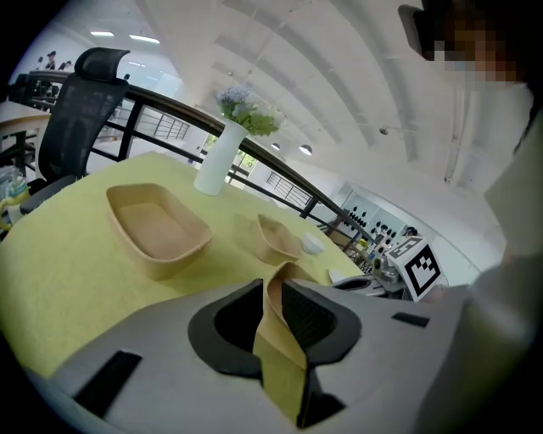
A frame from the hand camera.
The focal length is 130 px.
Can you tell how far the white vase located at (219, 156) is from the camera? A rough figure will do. 35 centimetres
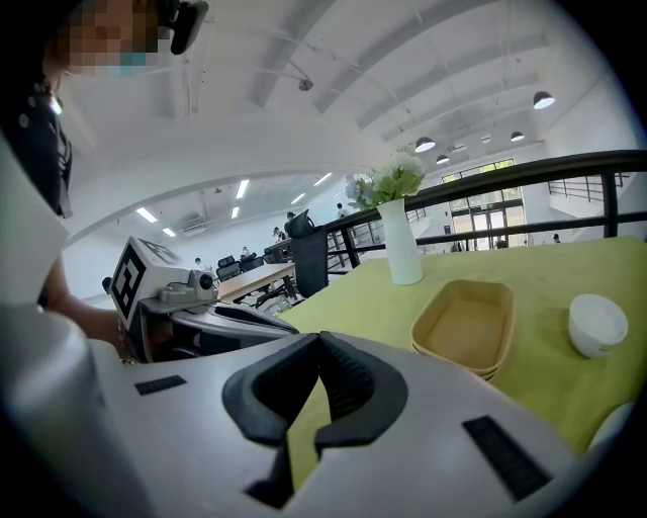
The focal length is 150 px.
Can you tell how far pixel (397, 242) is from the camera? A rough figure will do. 38 centimetres
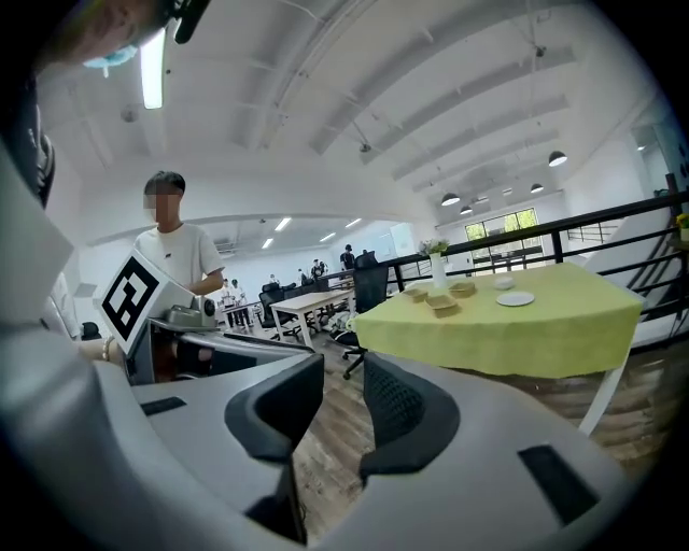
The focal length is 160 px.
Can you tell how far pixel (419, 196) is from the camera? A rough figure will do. 532 centimetres
